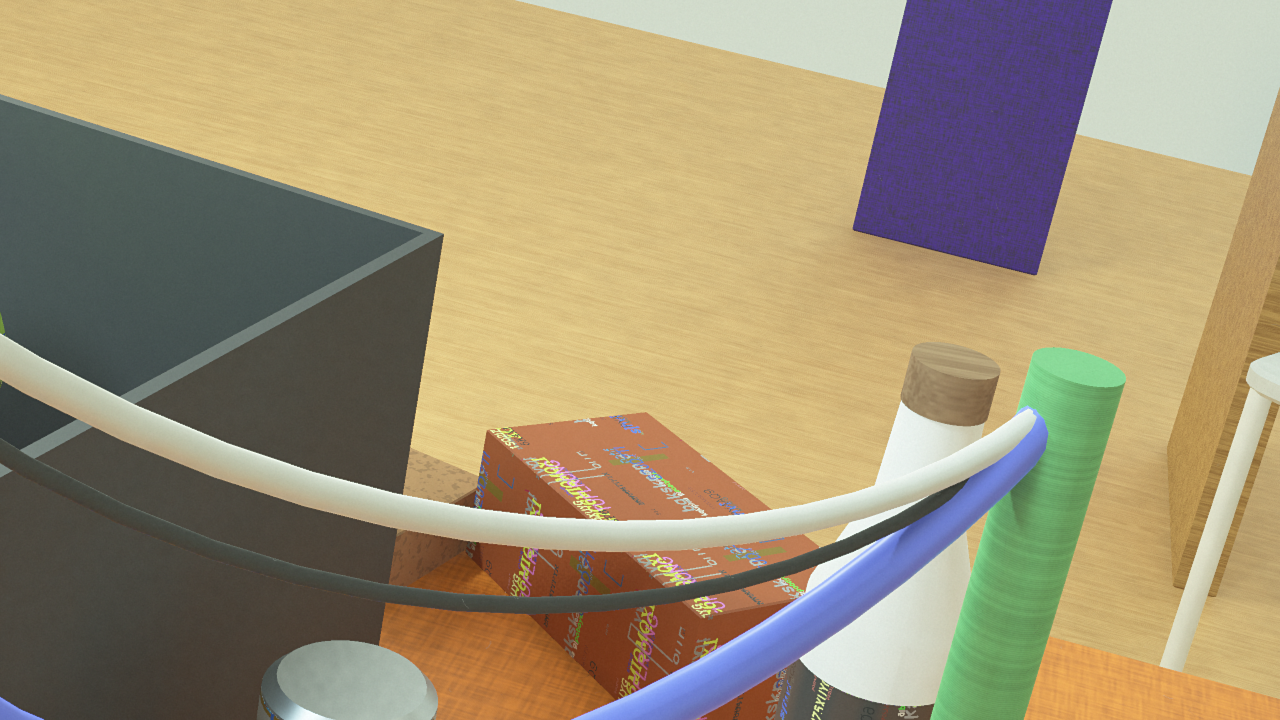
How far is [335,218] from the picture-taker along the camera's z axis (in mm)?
746

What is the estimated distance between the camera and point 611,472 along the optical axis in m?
0.94

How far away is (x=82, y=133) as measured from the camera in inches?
30.51

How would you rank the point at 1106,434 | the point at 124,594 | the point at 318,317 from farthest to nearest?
the point at 318,317 > the point at 124,594 > the point at 1106,434

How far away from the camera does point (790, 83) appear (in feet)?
16.89

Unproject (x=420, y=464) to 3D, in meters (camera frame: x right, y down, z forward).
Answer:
(-0.105, 0.050, 0.987)

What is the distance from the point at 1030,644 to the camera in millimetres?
471

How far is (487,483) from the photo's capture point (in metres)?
0.96

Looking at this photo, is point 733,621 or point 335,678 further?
point 733,621

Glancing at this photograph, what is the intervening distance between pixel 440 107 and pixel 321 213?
12.104ft

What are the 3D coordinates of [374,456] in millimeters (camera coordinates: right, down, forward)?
(-95, 35, 741)

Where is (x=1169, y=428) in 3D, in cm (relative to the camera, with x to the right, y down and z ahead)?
(88.7, 11.5, 345.9)

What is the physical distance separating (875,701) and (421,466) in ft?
1.13

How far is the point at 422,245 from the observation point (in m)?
0.72

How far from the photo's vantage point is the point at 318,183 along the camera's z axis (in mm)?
3799

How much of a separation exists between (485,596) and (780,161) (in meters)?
4.14

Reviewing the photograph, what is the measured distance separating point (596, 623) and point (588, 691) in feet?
0.10

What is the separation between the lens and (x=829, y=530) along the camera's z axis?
112.67 inches

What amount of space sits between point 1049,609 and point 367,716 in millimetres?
223

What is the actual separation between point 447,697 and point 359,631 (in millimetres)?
99

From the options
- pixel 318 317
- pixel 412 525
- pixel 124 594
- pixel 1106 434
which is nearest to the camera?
pixel 412 525

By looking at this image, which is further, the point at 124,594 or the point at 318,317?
the point at 318,317
